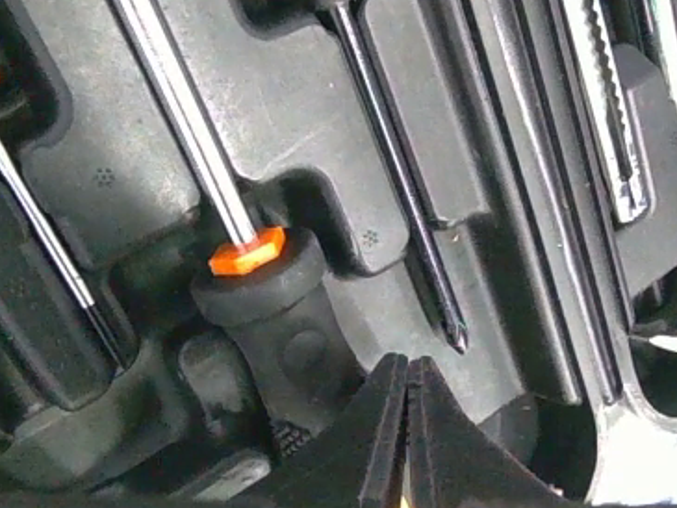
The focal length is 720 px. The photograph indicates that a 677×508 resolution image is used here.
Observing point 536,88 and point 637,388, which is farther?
point 637,388

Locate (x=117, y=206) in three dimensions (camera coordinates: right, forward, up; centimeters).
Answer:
(-3.5, 12.1, 0.7)

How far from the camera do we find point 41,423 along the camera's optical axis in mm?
126

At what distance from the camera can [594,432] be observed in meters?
0.182

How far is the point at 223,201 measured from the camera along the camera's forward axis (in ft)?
0.424

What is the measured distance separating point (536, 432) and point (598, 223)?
2.58 inches

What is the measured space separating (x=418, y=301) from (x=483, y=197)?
0.026 meters

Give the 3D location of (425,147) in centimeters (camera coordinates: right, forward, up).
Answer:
(1.7, 14.1, 2.1)

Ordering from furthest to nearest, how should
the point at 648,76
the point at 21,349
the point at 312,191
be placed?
1. the point at 648,76
2. the point at 312,191
3. the point at 21,349

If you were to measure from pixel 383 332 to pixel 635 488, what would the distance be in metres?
0.137

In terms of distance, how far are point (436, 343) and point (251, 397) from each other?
4.5cm

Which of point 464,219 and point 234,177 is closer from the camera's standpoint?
point 234,177

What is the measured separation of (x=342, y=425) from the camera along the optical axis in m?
0.104

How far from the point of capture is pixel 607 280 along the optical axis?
0.173 metres

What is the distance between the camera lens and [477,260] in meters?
0.162

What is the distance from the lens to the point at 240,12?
12.8 centimetres

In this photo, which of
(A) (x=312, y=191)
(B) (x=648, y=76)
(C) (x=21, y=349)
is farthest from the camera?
(B) (x=648, y=76)

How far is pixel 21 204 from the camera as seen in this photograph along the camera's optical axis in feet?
0.381

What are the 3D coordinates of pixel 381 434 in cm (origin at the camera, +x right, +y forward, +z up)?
(0.6, 10.1, -2.6)

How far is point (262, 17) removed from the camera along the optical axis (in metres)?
0.132

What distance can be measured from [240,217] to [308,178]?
1.6 centimetres

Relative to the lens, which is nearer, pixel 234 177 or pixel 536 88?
pixel 234 177

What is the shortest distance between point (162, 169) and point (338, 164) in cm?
3.3
